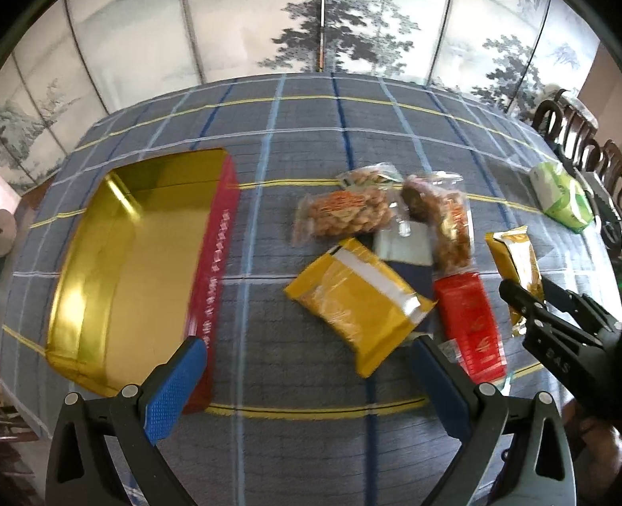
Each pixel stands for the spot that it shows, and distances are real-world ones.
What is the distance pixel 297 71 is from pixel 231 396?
101.6 centimetres

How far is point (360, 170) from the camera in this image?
0.247 metres

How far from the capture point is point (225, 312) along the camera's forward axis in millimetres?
190

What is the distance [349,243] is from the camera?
0.209 m

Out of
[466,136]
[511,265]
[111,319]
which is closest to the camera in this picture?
[511,265]

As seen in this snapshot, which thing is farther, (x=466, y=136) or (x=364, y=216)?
(x=466, y=136)

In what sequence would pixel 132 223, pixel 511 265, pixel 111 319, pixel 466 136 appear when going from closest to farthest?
pixel 511 265 < pixel 111 319 < pixel 132 223 < pixel 466 136

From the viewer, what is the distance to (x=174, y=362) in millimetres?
76

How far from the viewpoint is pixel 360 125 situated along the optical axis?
1.041 ft

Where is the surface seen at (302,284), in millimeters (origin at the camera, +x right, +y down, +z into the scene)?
(-7, 26, 197)

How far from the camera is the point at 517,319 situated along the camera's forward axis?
5.46 inches

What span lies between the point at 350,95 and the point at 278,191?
10.58 inches

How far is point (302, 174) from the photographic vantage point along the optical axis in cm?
26.3

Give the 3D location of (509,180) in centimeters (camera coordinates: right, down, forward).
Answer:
(31.6, -12.1, 28.5)

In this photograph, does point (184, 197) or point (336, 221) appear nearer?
point (336, 221)

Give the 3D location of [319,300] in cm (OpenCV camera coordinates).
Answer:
(0.6, 3.4, 17.7)

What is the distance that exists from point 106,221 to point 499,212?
1.621 feet

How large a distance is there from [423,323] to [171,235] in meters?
0.249

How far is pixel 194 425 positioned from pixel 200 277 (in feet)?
0.395

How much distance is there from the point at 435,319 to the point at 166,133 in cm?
45.4

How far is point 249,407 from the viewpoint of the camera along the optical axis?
6.04 inches

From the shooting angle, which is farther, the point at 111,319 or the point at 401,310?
the point at 111,319

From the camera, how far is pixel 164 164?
8.84 inches
